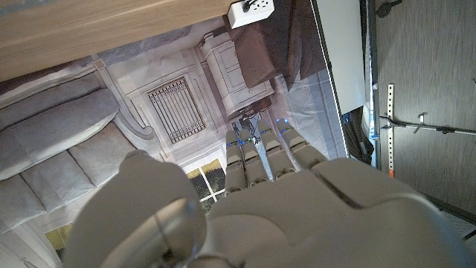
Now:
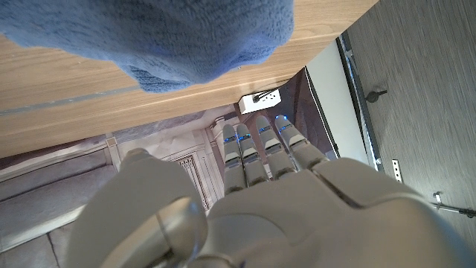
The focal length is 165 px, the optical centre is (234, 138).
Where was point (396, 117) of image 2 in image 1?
[404, 34]
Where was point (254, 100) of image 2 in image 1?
[245, 9]
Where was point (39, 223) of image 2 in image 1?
[56, 142]
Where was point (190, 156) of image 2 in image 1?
[182, 78]
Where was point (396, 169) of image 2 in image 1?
[390, 93]
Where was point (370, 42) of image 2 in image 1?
out of view
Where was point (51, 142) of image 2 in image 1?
[38, 64]
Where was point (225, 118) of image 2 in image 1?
[214, 34]
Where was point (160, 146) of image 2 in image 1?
[150, 68]
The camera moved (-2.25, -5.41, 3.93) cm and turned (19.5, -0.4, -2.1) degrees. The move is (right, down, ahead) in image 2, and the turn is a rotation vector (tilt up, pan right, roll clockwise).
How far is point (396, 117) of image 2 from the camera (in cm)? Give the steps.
In image 1: (404, 34)
Lens distortion: small, but non-square pixels can throw off triangulation
Depth by eye ≈ 134.3 cm
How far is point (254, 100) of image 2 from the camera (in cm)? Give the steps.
In image 1: (245, 9)
Lens distortion: small, but non-square pixels can throw off triangulation
Depth by eye ≈ 57.6 cm
